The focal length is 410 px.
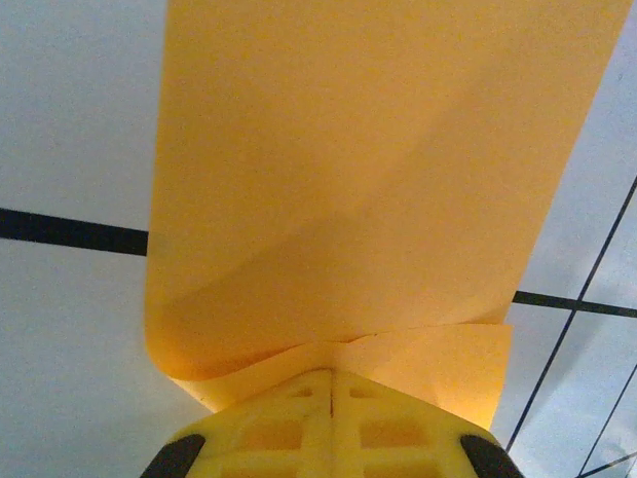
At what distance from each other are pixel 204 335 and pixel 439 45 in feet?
0.227

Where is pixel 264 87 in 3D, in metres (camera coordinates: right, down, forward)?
(-0.008, -0.023, 0.063)

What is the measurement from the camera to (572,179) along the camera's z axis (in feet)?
0.386

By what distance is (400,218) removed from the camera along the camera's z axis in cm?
8.7

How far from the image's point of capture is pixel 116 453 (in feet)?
0.235

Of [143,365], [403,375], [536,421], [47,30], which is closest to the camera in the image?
[47,30]

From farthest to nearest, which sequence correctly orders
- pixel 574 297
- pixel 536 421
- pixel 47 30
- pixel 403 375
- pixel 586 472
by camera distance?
pixel 586 472
pixel 536 421
pixel 574 297
pixel 403 375
pixel 47 30

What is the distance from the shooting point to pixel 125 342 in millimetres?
66

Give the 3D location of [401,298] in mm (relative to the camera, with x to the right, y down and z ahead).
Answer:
(19, 14, 95)

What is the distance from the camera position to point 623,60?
11.0 centimetres

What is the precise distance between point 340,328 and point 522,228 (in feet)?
0.199

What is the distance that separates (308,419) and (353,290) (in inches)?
1.11

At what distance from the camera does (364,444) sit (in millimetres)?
71

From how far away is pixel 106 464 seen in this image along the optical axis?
71 millimetres

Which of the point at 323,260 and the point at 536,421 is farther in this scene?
the point at 536,421

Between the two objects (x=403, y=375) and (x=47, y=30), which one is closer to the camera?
(x=47, y=30)

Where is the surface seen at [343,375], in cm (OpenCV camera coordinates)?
(0.5, 2.9, 8.6)

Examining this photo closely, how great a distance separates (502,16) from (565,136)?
4.3 cm

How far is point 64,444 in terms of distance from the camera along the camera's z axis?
66mm

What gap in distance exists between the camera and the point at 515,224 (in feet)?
0.358

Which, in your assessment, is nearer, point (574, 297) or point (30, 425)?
point (30, 425)

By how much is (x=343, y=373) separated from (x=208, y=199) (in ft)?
0.157
